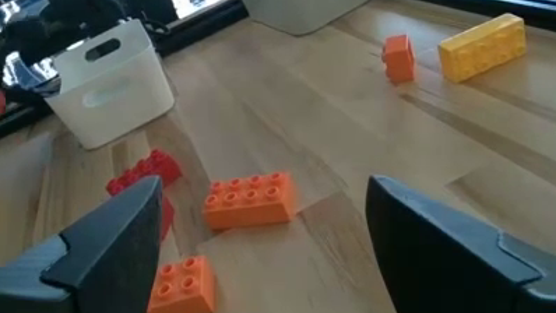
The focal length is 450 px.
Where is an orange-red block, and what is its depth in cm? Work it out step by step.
Pixel: (396, 51)
Edge pixels: (393, 36), (403, 81)
Size in the image = √((403 - 393)² + (81 - 36)²) = 46 px
True size ≈ 4.3 cm
Depth = focal length × true size / size in the image = 450 × 4.3 / 46 = 42.1 cm
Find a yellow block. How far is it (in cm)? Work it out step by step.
Pixel: (489, 45)
Edge pixels: (441, 65), (524, 29)
Size in the image = √((524 - 441)² + (65 - 29)²) = 90 px
True size ≈ 6.9 cm
Depth = focal length × true size / size in the image = 450 × 6.9 / 90 = 34.5 cm
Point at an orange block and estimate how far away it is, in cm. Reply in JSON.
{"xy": [182, 298], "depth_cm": 27.0}
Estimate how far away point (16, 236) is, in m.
0.442
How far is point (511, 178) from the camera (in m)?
0.275
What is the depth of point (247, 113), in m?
0.472
